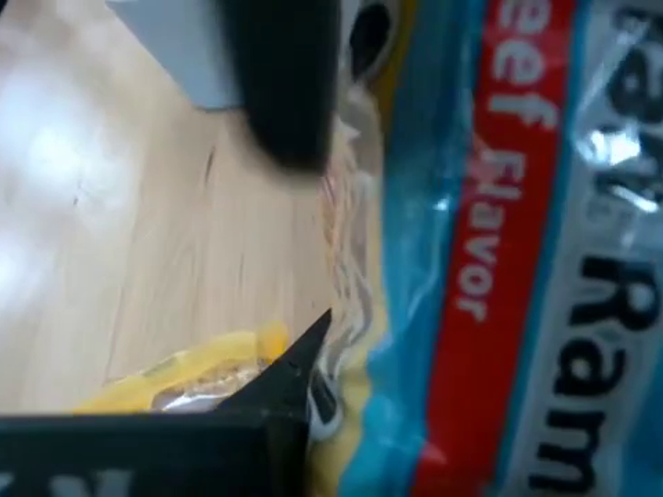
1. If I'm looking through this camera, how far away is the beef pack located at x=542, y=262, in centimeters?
Roughly 5 centimeters.
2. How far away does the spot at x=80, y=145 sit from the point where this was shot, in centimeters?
It's roughly 31 centimeters from the lens.
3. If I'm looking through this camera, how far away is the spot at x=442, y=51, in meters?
Maybe 0.05 meters.
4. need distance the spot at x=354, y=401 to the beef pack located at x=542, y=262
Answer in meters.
Approximately 0.03 meters.
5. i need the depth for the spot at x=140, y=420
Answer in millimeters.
The depth is 37 millimeters.
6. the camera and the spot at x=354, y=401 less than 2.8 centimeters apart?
No
